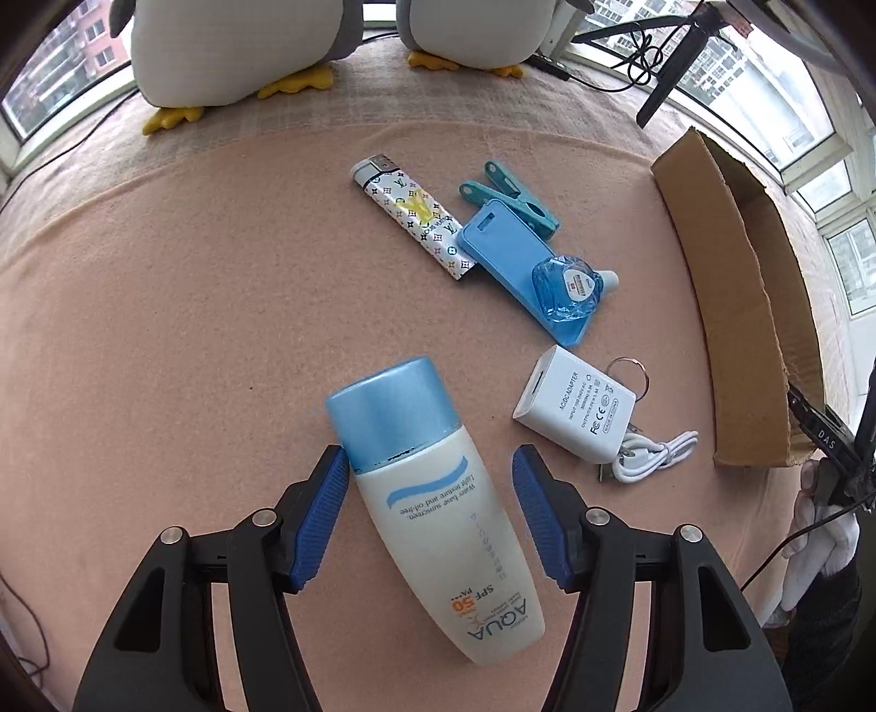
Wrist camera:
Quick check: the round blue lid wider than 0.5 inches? Yes.
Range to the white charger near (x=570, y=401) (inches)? Approx. 5.1 inches.
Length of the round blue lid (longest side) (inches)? Approx. 1.6 inches.
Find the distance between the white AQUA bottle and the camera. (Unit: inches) Approx. 4.0 inches.
